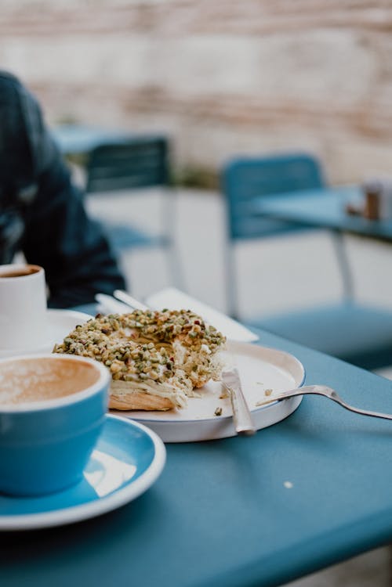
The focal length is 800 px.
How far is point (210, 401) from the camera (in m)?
0.801
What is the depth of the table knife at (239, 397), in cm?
76.3
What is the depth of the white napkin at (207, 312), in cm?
109.8
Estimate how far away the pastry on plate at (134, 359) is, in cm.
82.5
